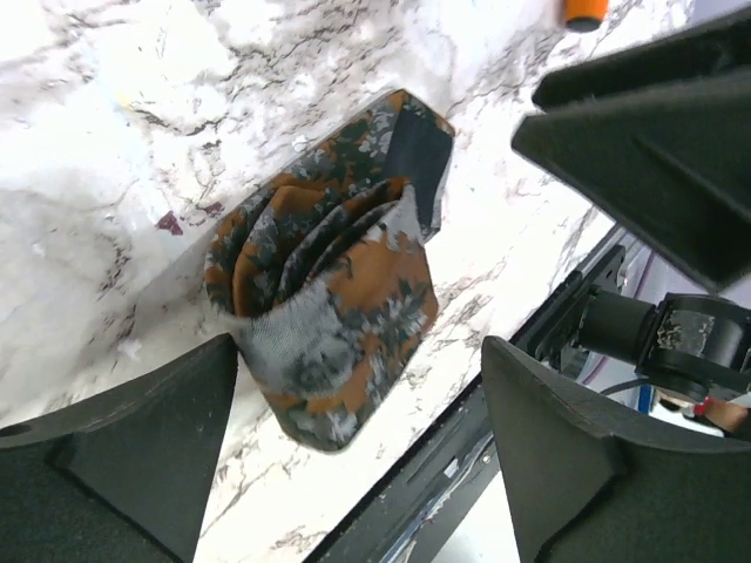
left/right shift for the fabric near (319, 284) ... 11 mm to the left
